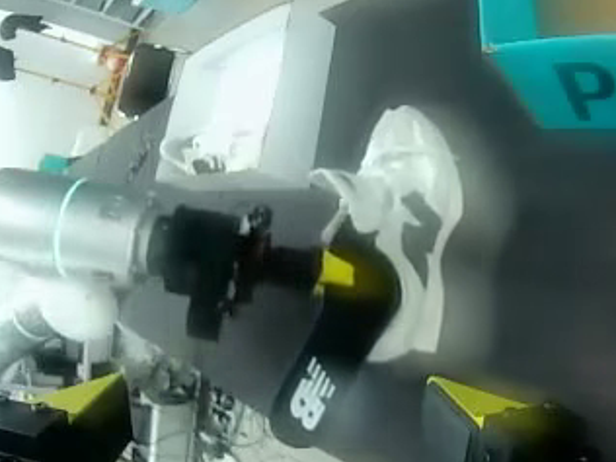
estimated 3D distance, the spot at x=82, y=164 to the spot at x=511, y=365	222.4 cm.
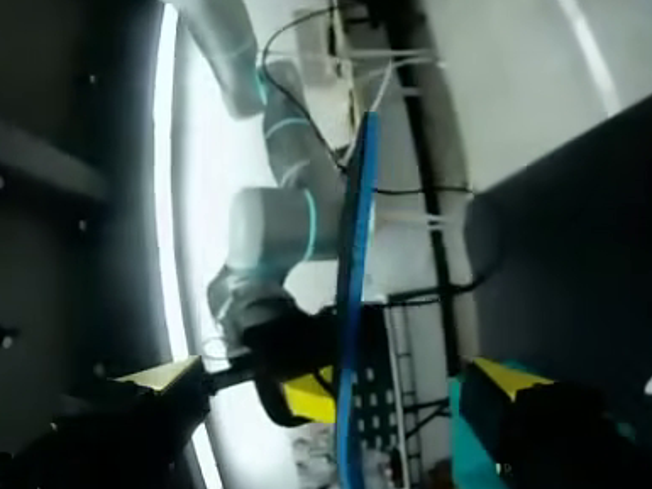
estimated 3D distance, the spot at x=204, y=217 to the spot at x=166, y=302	88.9 cm.
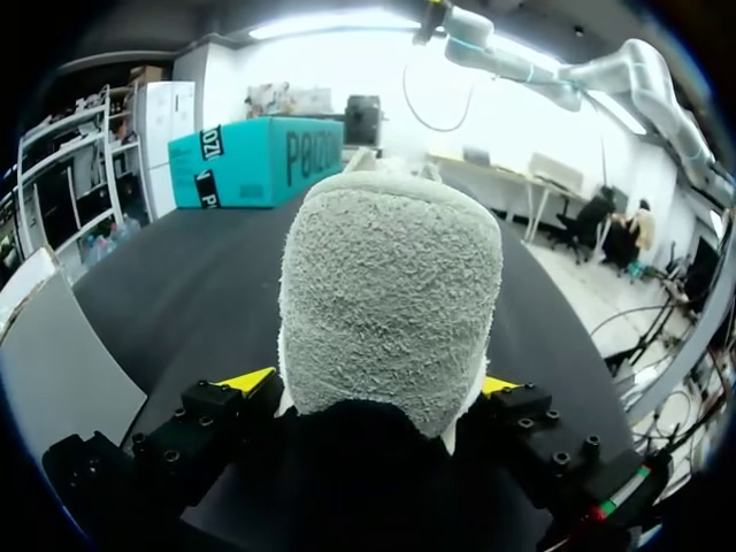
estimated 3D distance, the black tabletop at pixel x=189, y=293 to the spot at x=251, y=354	10.6 cm.
